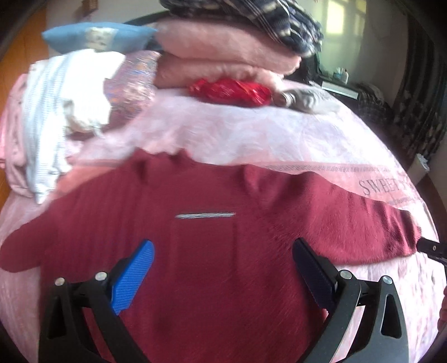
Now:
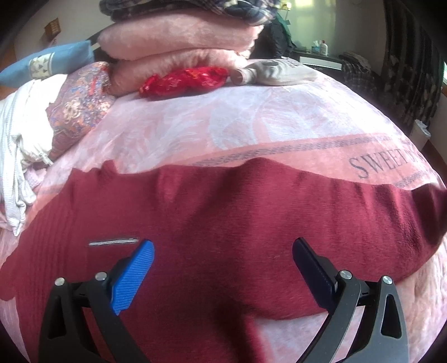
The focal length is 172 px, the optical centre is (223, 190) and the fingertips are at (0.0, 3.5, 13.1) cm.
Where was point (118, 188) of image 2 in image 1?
[203, 174]
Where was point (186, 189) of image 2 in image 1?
[266, 184]
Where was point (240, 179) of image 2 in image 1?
[303, 182]
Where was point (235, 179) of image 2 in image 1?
[299, 182]
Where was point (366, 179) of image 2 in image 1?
[368, 196]
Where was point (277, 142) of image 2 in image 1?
[316, 162]
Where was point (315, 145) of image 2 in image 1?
[338, 168]
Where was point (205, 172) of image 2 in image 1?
[276, 174]
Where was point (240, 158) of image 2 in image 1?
[295, 169]
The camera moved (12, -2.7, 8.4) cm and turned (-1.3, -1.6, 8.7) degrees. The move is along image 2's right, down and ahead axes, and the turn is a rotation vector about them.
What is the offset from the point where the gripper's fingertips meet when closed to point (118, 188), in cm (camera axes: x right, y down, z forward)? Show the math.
Same point in image 1: (203, 174)
Lens distortion: too large to triangulate
Depth ≈ 21.5 cm
Right of the camera ≈ -15.0 cm
Down from the camera ≈ -0.3 cm
Offset = (right, down, depth) − fingertips = (-15.0, -0.3, 21.5) − (0.0, 3.5, 13.1) = (-15.0, -3.8, 8.4) cm
Would closing now pinch that exact spot? no
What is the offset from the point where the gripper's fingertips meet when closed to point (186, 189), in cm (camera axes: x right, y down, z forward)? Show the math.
Same point in image 1: (266, 184)
Lens distortion: small
Corrected for the turn = (266, 184) rotated by (1.3, 1.6, -8.7) degrees = (269, 173)
Parallax in x = 269 − 186 = 83 px
Pixels from centre = 269 − 223 = 46 px
Depth = (focal length × move right − pixels from centre × move ahead) / parallax = (172 × 12 − 46 × 8.4) / 83 = (2064 − 386.4) / 83 = 1677.6 / 83 = 20.2 cm
Right of the camera = (x − centre x) × depth / focal length = (186 − 223) × 20.2 / 172 = -4.3 cm
Down from the camera = (y − centre y) × depth / focal length = (189 − 190) × 20.2 / 172 = -0.1 cm
Offset = (right, down, depth) − fingertips = (-4.3, -0.1, 20.2) − (0.0, 3.5, 13.1) = (-4.3, -3.6, 7.1) cm
Would closing now pinch that exact spot? no
